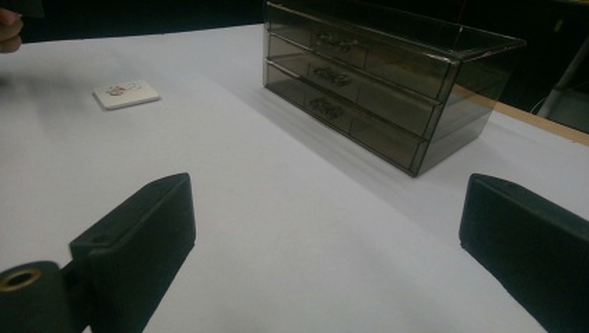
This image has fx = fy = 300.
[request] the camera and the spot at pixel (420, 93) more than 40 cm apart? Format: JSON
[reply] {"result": false}
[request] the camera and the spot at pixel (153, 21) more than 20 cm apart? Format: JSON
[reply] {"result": true}
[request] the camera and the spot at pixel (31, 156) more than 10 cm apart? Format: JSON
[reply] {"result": true}
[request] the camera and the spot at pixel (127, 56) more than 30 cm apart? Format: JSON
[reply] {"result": true}
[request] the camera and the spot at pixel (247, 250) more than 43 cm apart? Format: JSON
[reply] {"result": false}
